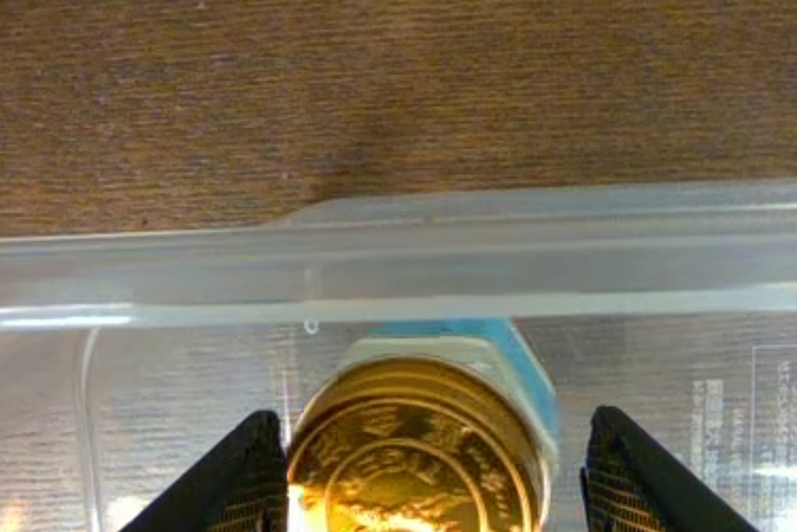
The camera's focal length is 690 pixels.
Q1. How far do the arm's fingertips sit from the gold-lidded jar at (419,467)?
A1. ~0.6 cm

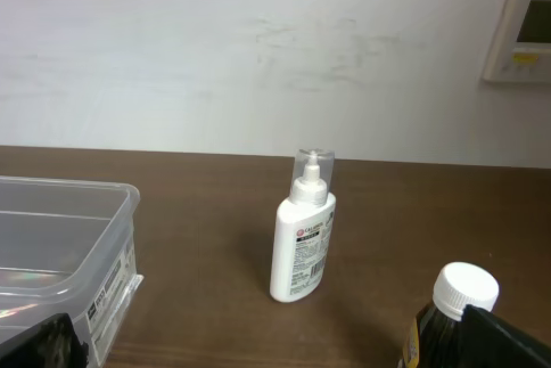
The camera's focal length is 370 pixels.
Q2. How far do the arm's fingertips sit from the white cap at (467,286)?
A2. ~15.8 cm

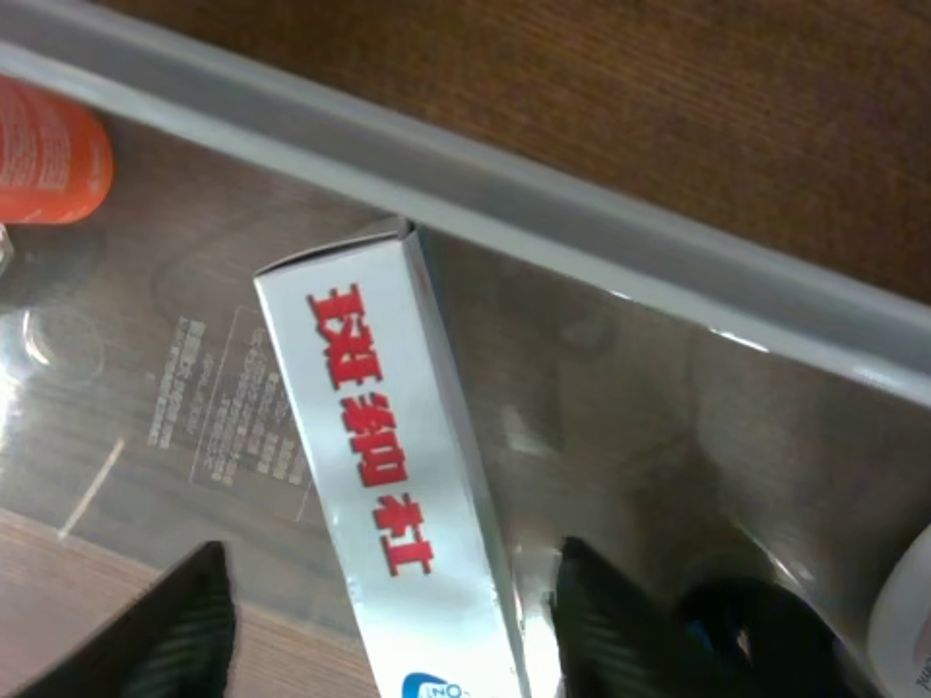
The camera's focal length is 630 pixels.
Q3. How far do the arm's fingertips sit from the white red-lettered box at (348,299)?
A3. ~4.2 cm

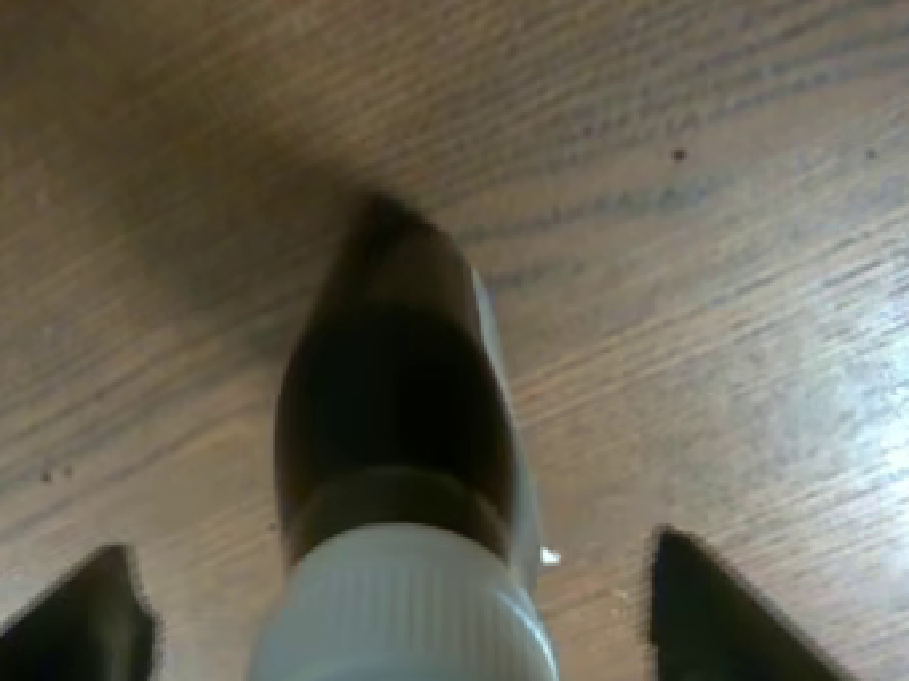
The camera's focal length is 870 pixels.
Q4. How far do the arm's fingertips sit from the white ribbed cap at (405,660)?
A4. ~2.6 cm

